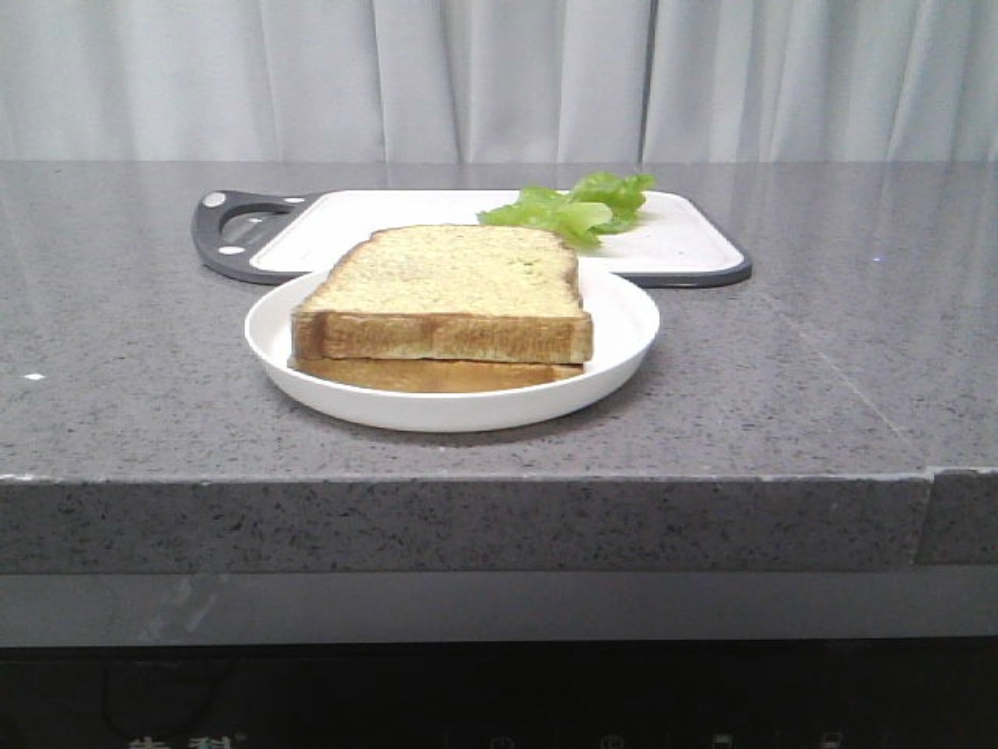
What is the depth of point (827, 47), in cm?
83.8
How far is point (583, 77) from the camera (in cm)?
81.1
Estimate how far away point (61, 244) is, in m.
0.884
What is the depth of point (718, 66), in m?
0.832
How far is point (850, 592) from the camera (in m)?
0.305
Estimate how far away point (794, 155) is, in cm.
84.8
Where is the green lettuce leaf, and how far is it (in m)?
(610, 202), 0.537 m
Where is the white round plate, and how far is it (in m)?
(624, 322), 0.372 m
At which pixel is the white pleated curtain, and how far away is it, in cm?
(81, 80), 81.9 cm
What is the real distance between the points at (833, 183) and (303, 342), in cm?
77.8
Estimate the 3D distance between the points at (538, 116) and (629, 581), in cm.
65.4
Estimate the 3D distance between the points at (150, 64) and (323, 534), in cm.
75.6
